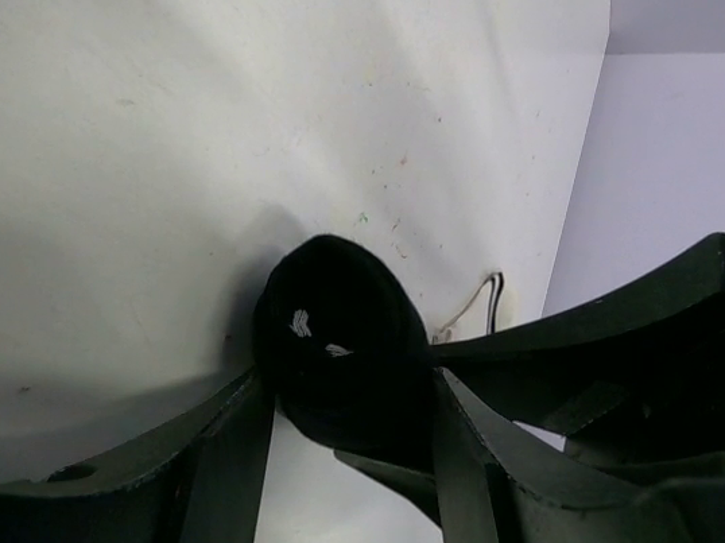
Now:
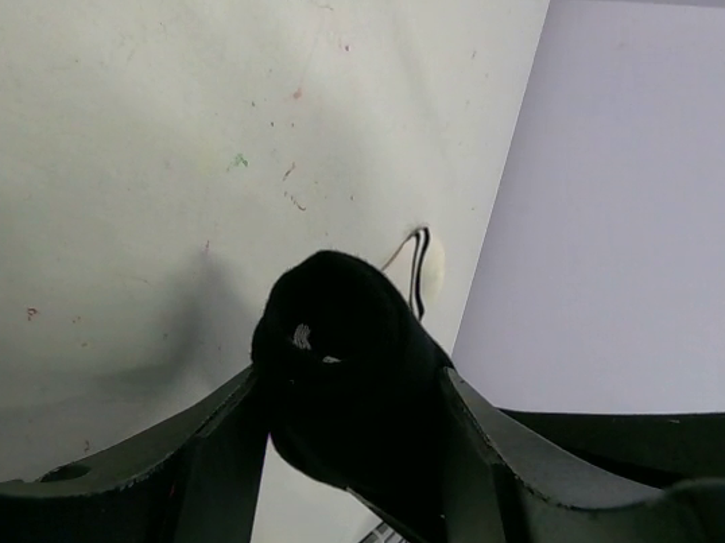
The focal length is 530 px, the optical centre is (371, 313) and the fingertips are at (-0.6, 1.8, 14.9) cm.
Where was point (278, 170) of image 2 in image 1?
[388, 224]
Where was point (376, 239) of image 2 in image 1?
[459, 283]
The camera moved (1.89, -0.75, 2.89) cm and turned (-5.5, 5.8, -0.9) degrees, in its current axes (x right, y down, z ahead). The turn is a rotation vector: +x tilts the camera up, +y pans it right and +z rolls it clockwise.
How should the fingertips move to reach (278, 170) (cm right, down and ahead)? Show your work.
Same point in image 1: (388, 224)
Lens distortion: small
Without the rotation = (388, 224) rotated by (5.5, -5.8, 0.9) degrees = (336, 170)
Disparity in x = 336 - 278 = 58 px
Pixels from centre = 336 - 371 = -35 px
Depth = (focal length · move right - pixels from centre · move ahead) / disparity = (530 · 1.89 - (-35) · 2.89) / 58 = (1001.7 - (-101.15)) / 58 = 1102.85 / 58 = 19.0 cm
Right of the camera = (x - centre x) · depth / focal length = (278 - 371) · 19.0 / 530 = -3.3 cm
Down from the camera = (y - centre y) · depth / focal length = (170 - 313) · 19.0 / 530 = -5.1 cm
Offset = (right, down, depth) - fingertips = (-3.3, -5.1, 19.0) - (-0.6, 1.8, 14.9) = (-2.7, -6.9, 4.1) cm
Between the fingers? no
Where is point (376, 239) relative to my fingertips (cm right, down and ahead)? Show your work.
Same point in image 1: (459, 283)
Lens distortion: small
Without the rotation = (459, 283) rotated by (5.5, -5.8, 0.9) degrees = (406, 233)
Disparity in x = 406 - 376 = 30 px
Pixels from centre = 406 - 371 = 35 px
Depth = (focal length · move right - pixels from centre · move ahead) / disparity = (530 · 1.89 - 35 · 2.89) / 30 = (1001.7 - 101.15) / 30 = 900.55 / 30 = 30.0 cm
Right of the camera = (x - centre x) · depth / focal length = (376 - 371) · 30.0 / 530 = 0.3 cm
Down from the camera = (y - centre y) · depth / focal length = (239 - 313) · 30.0 / 530 = -4.2 cm
Offset = (right, down, depth) - fingertips = (0.3, -4.2, 30.0) - (-0.6, 1.8, 14.9) = (0.9, -6.0, 15.1) cm
Between the fingers? no
